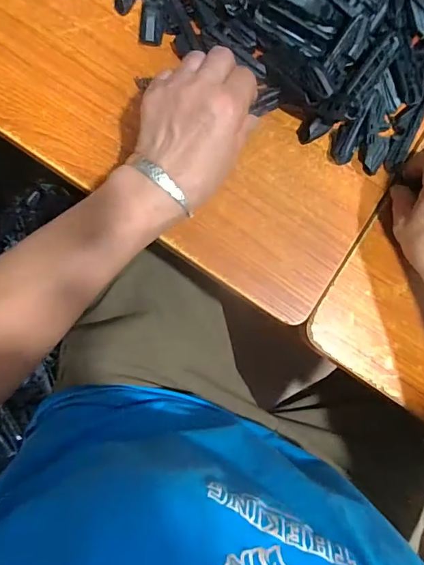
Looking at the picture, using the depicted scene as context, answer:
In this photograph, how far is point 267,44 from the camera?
380mm

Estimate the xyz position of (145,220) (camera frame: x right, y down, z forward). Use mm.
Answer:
(-48, -45, 304)

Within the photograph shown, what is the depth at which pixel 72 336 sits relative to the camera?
0.433 metres

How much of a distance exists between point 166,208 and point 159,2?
22.2 cm

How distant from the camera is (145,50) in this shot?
394mm

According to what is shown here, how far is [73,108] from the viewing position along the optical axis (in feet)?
1.266

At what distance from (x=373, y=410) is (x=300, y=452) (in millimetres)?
130

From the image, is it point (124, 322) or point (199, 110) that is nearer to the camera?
point (199, 110)

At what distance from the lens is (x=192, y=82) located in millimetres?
297

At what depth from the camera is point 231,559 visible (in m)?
0.211

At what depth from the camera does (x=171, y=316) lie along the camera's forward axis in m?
0.485

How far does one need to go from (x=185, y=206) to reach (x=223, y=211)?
75 millimetres

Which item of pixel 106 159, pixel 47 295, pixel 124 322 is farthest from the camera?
pixel 124 322

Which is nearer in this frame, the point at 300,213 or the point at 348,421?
the point at 300,213

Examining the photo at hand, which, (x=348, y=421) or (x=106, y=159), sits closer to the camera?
(x=106, y=159)

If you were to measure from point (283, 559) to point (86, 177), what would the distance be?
31.8cm

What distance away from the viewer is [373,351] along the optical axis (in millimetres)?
379

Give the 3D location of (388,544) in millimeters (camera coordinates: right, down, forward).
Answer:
(110, 162, 265)

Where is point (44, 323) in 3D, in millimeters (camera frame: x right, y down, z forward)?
(-115, 28, 296)

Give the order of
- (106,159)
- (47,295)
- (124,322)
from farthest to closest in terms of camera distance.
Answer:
(124,322) → (106,159) → (47,295)

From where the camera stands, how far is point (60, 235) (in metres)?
0.298

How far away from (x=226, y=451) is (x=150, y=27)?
14.86 inches

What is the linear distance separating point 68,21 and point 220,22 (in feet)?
0.470
